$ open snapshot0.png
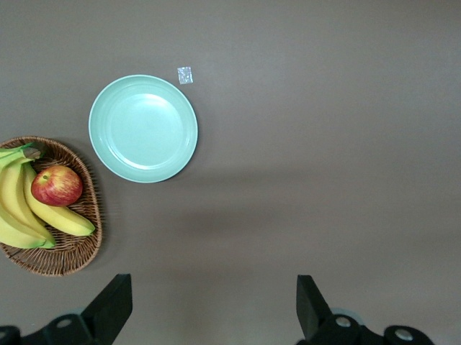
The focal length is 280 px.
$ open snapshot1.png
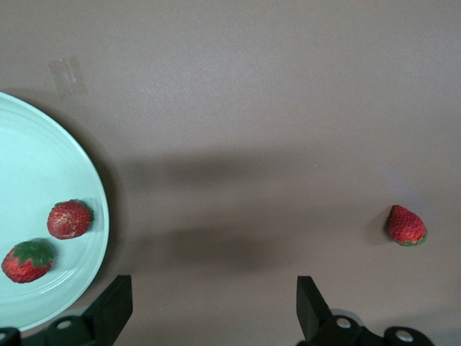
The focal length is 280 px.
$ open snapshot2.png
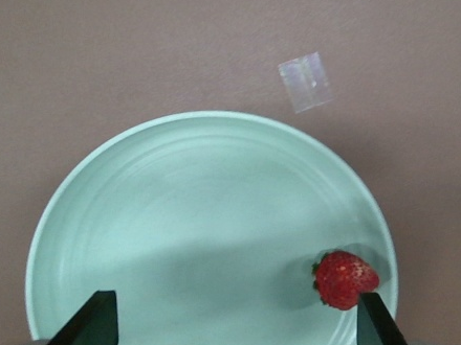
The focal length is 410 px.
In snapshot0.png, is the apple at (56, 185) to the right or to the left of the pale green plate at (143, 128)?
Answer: left
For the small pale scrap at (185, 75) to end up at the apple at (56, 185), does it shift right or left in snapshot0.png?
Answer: left
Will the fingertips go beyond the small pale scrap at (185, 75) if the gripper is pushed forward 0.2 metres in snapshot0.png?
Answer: no
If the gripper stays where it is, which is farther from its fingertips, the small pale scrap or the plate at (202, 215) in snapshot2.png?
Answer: the small pale scrap
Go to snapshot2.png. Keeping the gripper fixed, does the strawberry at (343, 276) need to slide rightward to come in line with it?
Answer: no
